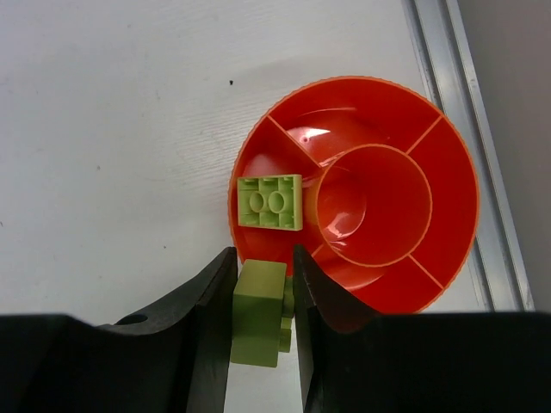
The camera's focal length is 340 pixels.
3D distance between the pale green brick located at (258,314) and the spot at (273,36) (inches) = 9.5
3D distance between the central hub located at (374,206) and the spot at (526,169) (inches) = 6.6
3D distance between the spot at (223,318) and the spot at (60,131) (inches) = 9.6
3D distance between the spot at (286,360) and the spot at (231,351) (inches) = 7.2
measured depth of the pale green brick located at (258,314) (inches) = 4.8
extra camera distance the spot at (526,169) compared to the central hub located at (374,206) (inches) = 2.0
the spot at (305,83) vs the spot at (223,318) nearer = spot at (223,318)
